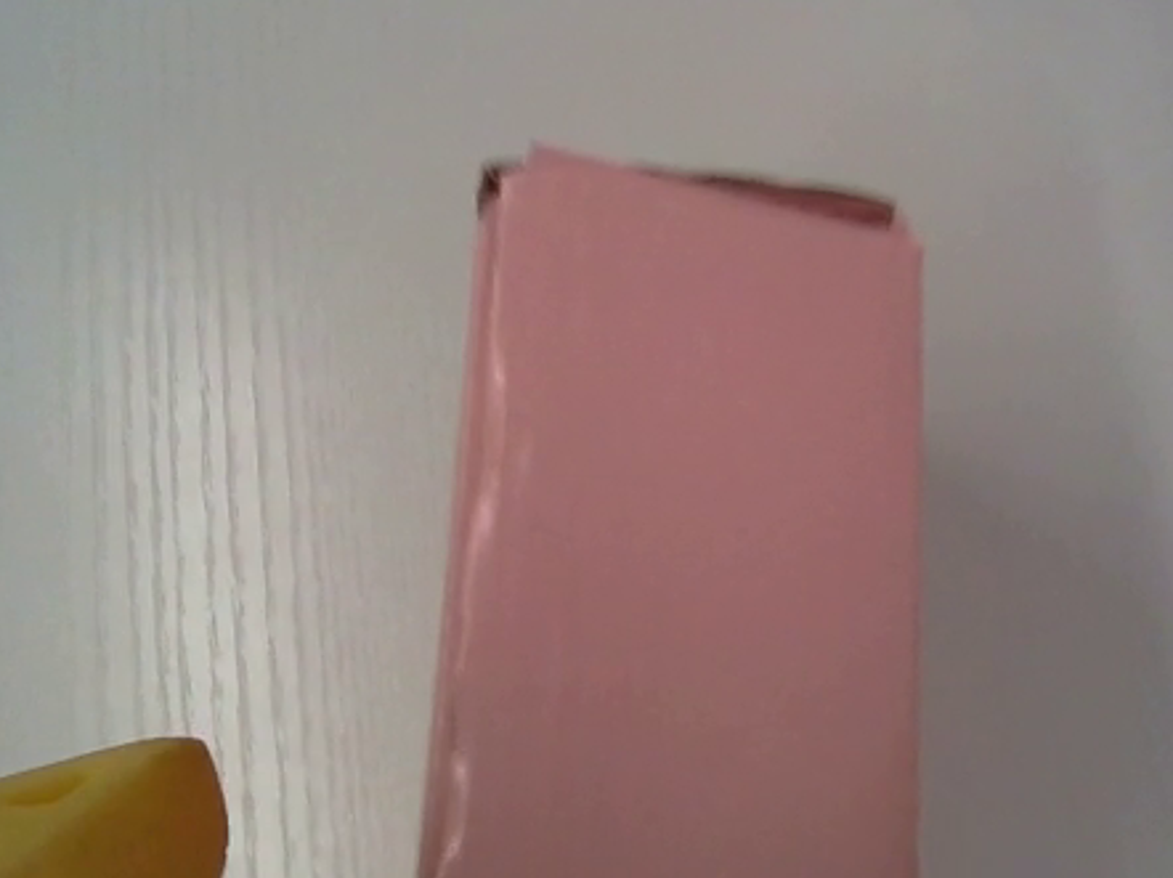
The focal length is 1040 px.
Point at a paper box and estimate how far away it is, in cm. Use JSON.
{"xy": [691, 603], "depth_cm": 8.4}
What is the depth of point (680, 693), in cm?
8.2
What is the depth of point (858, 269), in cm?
9.3
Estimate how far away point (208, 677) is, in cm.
18.2
